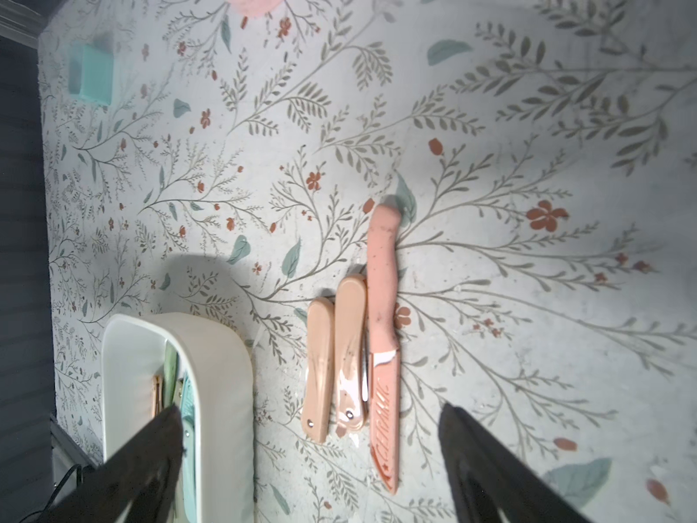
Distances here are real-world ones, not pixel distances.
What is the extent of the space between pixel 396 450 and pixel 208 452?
13.2 centimetres

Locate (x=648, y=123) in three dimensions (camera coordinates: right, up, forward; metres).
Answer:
(0.124, 0.054, 0.137)

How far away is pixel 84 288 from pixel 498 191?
58.1 centimetres

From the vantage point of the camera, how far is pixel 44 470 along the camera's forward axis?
555 mm

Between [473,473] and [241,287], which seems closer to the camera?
[473,473]

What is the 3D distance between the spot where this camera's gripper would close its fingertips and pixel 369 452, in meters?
0.137

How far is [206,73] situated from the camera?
26.6 cm

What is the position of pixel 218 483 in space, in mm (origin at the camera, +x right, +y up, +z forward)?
(-99, -155, 213)

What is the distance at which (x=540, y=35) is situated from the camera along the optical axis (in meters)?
0.151

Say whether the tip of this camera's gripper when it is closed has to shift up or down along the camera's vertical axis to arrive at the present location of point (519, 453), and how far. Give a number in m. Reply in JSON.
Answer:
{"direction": "down", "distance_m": 0.044}

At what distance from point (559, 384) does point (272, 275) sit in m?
0.191

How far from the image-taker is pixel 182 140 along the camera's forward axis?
0.289 metres

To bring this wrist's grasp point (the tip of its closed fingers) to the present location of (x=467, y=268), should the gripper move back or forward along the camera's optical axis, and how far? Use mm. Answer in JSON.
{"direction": "forward", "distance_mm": 76}

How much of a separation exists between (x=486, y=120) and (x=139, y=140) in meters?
0.376

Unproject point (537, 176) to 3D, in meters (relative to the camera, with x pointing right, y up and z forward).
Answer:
(0.092, 0.039, 0.155)

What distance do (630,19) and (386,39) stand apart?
0.113m

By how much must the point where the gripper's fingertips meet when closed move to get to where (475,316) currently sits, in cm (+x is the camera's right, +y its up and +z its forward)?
(7.9, 2.1, 7.6)

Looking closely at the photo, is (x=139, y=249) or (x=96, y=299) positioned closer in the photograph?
(x=139, y=249)

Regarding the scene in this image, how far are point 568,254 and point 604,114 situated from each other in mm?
59

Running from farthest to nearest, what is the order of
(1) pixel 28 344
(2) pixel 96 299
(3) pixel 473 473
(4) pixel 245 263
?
(1) pixel 28 344 > (2) pixel 96 299 > (4) pixel 245 263 > (3) pixel 473 473

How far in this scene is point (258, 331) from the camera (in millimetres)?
251

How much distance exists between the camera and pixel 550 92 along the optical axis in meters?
0.151

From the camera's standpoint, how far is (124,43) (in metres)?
0.336

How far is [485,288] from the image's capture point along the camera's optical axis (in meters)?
0.168

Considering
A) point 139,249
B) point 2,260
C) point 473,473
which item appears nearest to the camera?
point 473,473

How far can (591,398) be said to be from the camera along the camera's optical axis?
151 millimetres
